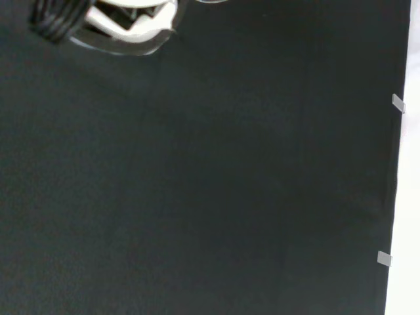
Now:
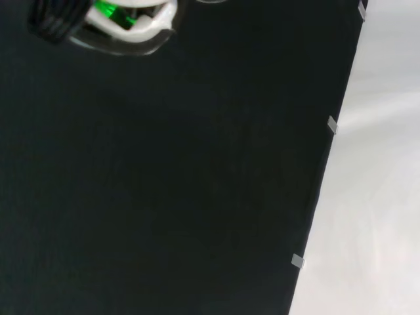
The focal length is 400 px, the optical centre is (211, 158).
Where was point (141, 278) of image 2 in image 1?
[208, 292]
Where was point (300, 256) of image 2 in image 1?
[387, 253]
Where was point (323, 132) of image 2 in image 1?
[389, 112]
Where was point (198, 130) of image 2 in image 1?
[245, 128]
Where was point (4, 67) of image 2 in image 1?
[32, 91]
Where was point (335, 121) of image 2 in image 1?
[400, 99]
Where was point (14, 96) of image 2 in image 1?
[47, 119]
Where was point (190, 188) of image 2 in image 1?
[246, 190]
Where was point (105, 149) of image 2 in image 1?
[148, 161]
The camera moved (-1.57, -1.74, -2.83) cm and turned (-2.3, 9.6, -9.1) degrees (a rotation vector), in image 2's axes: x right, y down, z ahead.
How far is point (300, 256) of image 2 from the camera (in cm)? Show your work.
Same point in image 1: (387, 253)
Lens distortion: small
Corrected for the turn = (387, 253) rotated by (2.3, -9.6, 9.1) degrees = (296, 251)
Parallax in y = 251 − 256 = -5 px, too small to triangulate
Depth ≈ 73.2 cm
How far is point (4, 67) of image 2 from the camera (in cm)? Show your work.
Same point in image 1: (32, 91)
Lens distortion: small
Corrected for the turn = (32, 91) rotated by (2.3, -9.6, 9.1) degrees = (-42, 31)
Parallax in x = -42 − 4 = -46 px
Pixels from centre = -42 − 211 = -253 px
Depth = (focal length × move right − pixels from centre × move ahead) ÷ parallax = (400 × (-1.57) − (-253) × (-2.83)) ÷ (-46) = (-628 − 715.99) ÷ (-46) = -1343.99 ÷ (-46) = 29.2 cm
